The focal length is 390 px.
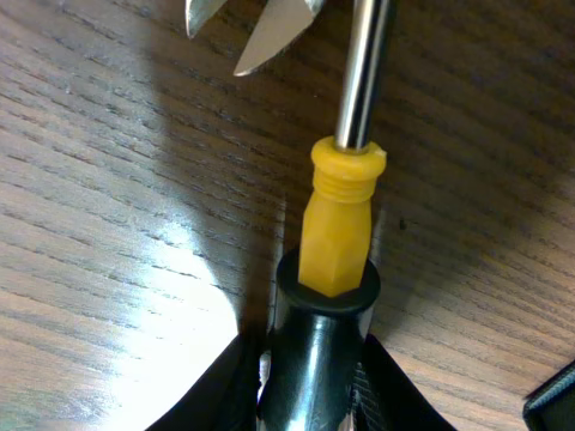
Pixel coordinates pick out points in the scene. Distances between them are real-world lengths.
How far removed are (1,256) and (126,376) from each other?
0.142ft

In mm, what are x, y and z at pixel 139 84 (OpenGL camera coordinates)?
(-24, 21, -63)

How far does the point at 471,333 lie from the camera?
0.093 meters

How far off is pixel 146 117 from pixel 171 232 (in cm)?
2.3

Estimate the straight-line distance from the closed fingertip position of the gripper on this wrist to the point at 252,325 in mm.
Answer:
15

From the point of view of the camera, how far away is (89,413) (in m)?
0.114

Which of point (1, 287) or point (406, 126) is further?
point (1, 287)

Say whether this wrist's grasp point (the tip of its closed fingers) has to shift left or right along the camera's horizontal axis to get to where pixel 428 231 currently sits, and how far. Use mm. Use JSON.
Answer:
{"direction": "right", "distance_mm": 24}

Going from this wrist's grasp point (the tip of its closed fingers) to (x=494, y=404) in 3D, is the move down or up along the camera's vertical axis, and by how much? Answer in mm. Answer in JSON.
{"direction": "down", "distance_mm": 21}

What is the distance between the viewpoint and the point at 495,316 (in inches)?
3.52

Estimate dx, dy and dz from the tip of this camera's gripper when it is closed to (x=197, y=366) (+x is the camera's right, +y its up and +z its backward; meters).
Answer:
(-0.027, -0.005, -0.006)

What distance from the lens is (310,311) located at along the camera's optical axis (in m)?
0.069

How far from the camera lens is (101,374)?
4.08 inches

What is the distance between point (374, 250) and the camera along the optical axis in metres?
0.080

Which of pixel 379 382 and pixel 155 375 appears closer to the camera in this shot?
pixel 379 382

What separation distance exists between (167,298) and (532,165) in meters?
0.079

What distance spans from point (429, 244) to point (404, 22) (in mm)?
43

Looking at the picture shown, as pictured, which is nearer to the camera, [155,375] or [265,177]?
[265,177]

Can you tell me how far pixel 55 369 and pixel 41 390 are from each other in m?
0.012

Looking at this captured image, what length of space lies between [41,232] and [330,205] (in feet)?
0.191

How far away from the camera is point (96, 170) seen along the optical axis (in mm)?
72

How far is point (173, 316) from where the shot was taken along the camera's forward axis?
9.1 centimetres

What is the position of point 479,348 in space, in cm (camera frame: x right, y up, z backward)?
(4.9, -3.4, -9.6)

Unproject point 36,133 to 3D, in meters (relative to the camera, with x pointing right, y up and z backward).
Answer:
(-0.043, 0.014, -0.068)

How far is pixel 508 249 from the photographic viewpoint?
0.079 metres
